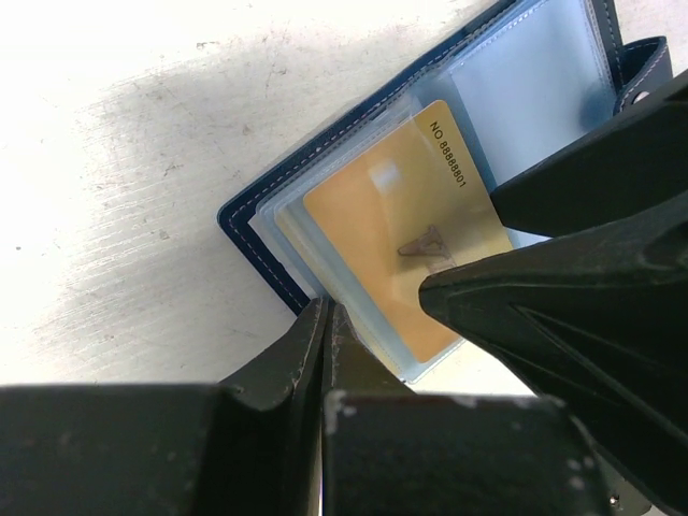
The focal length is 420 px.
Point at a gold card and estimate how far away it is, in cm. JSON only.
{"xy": [406, 214], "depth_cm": 14.2}
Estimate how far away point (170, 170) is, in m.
0.121
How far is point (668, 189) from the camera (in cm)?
11.1
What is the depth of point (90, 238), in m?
0.118
